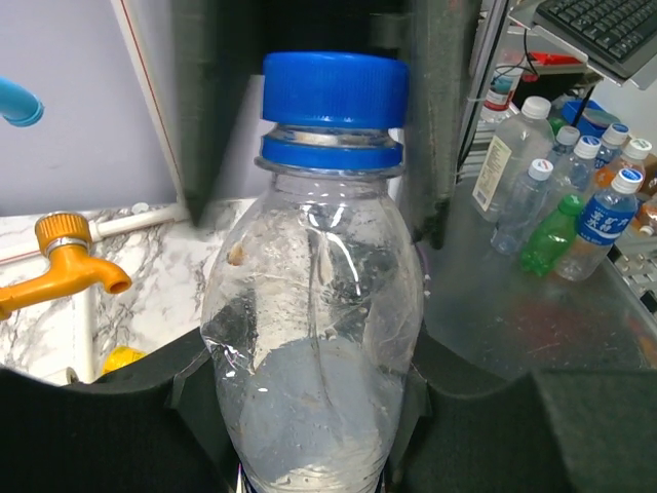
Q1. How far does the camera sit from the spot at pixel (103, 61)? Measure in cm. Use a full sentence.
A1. In camera coordinates, the spot at pixel (103, 61) has a depth of 61.8 cm.

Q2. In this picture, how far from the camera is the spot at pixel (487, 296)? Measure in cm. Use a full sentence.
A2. From where the picture was taken, the spot at pixel (487, 296) is about 66.7 cm away.

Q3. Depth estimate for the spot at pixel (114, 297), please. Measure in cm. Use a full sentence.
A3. Looking through the camera, the spot at pixel (114, 297) is about 64.7 cm away.

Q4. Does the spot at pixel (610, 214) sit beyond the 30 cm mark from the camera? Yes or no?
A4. Yes

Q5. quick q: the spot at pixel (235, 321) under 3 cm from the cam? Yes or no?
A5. No

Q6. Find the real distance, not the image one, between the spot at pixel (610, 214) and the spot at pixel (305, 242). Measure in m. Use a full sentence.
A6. From the spot at pixel (610, 214) to the spot at pixel (305, 242) it is 0.644 m.

